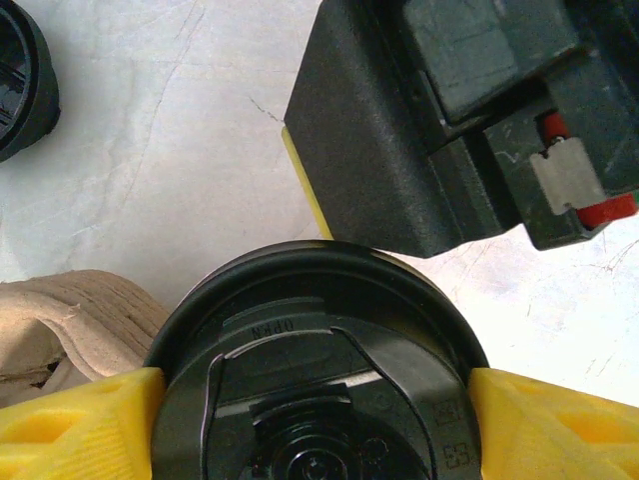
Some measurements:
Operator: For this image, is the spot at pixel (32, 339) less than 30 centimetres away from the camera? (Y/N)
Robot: Y
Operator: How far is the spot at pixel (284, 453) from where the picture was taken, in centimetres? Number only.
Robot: 7.4
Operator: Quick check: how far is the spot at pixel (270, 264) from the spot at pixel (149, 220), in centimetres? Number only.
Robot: 15.1
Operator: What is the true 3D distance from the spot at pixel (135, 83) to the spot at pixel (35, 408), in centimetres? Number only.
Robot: 18.9
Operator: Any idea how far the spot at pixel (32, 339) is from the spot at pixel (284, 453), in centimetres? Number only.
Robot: 13.4
